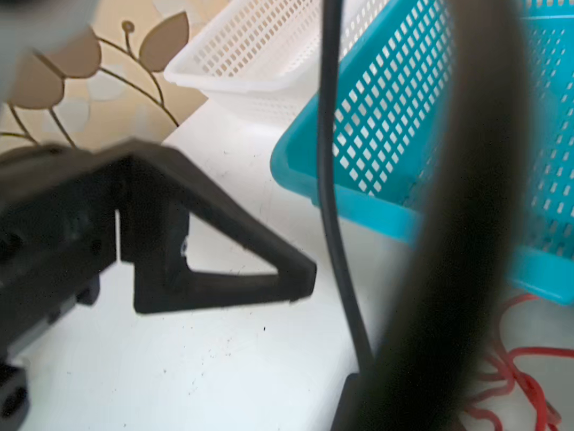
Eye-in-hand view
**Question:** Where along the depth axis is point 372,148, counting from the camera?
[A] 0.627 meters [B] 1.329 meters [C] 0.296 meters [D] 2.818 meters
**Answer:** C

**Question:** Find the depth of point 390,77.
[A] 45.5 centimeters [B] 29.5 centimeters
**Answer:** B

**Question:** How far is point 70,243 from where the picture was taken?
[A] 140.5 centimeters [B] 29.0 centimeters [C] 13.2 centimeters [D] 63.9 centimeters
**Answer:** C

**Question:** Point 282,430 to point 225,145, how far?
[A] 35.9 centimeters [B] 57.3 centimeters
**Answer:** A

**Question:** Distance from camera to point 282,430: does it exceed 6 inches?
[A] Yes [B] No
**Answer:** A

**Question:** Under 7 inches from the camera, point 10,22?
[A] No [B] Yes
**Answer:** B

